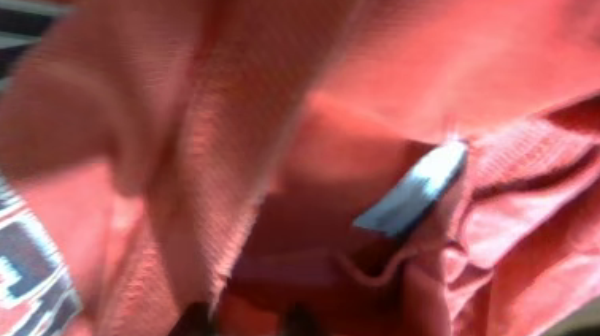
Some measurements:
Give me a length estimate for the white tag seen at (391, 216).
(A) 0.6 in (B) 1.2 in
B
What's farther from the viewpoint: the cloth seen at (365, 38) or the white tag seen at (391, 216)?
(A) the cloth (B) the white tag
B
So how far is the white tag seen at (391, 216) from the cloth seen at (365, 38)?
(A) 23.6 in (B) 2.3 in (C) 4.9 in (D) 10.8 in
B
